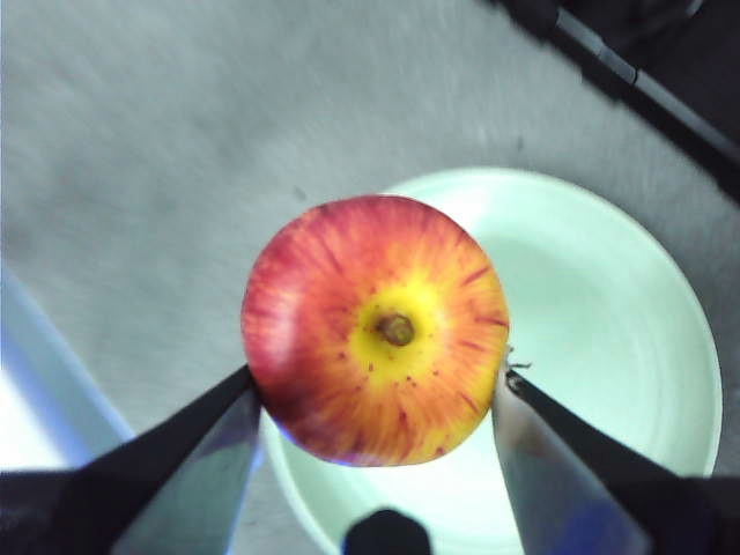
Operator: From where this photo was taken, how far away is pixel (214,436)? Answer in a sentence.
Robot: Looking through the camera, pixel (214,436) is about 0.096 meters away.
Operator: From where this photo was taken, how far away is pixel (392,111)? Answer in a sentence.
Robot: Looking through the camera, pixel (392,111) is about 0.286 meters away.
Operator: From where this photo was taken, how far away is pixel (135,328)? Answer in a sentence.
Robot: Looking through the camera, pixel (135,328) is about 0.286 meters away.
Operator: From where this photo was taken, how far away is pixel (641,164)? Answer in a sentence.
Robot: Looking through the camera, pixel (641,164) is about 0.267 meters away.
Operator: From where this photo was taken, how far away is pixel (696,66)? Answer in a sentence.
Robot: Looking through the camera, pixel (696,66) is about 0.255 meters away.
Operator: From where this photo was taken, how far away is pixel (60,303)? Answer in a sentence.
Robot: Looking through the camera, pixel (60,303) is about 0.294 meters away.
